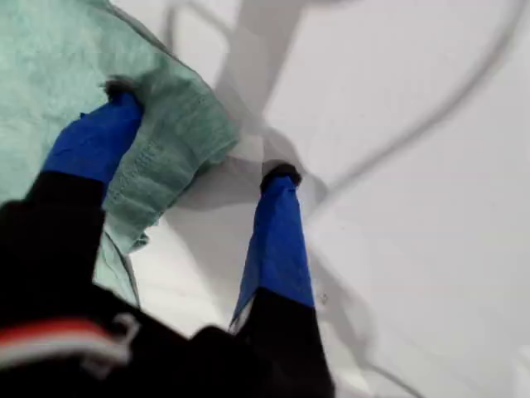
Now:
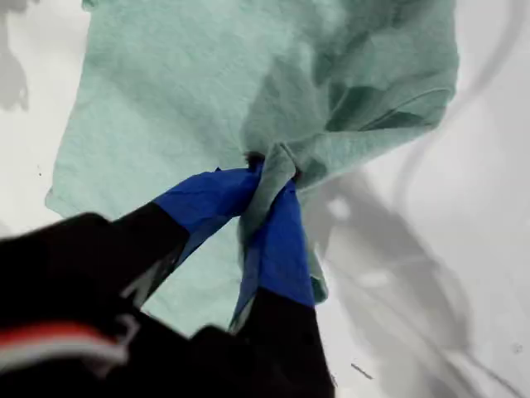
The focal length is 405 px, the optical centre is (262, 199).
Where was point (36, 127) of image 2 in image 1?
out of view
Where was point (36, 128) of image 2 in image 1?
out of view
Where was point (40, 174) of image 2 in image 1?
out of view
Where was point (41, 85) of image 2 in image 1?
out of view
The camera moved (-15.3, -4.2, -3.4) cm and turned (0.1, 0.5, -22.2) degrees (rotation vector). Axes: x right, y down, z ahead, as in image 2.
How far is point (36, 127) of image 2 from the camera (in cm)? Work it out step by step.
Same point in image 1: out of view, so can't triangulate
Estimated depth ≈ 38.2 cm
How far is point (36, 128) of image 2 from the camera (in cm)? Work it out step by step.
Same point in image 1: out of view, so can't triangulate
Estimated depth ≈ 38.3 cm
